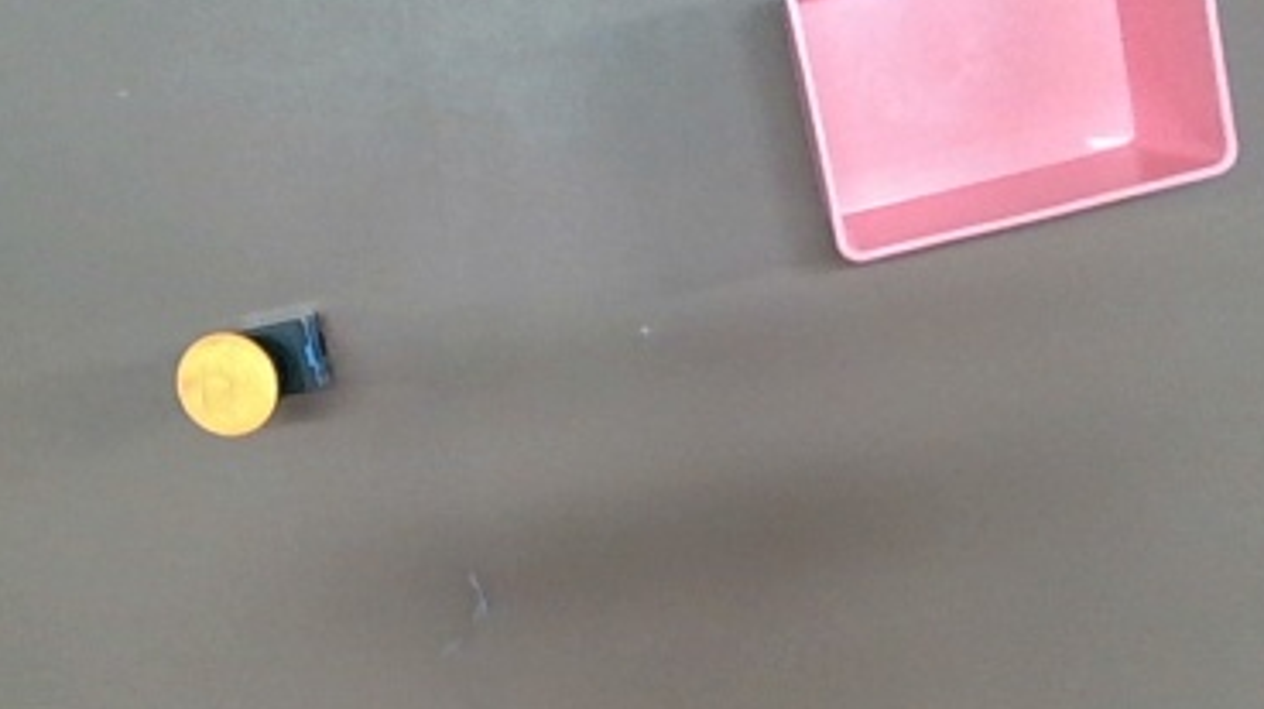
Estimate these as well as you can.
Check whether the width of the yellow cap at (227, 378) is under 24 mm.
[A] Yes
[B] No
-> B
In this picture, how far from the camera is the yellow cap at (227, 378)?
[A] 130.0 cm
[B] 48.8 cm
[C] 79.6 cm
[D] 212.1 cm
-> B
